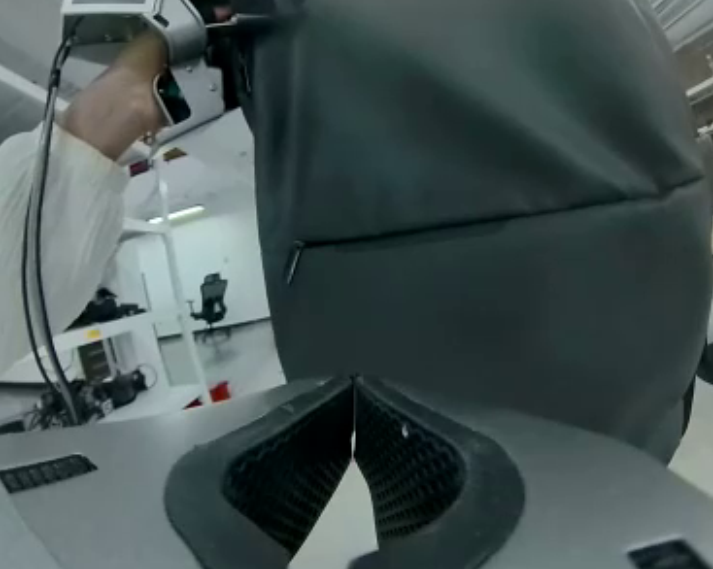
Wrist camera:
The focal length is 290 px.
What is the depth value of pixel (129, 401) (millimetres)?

1093

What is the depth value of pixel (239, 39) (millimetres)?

180

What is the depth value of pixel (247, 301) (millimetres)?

4336

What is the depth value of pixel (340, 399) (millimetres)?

102

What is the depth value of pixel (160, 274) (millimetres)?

3931

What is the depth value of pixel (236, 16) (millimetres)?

156

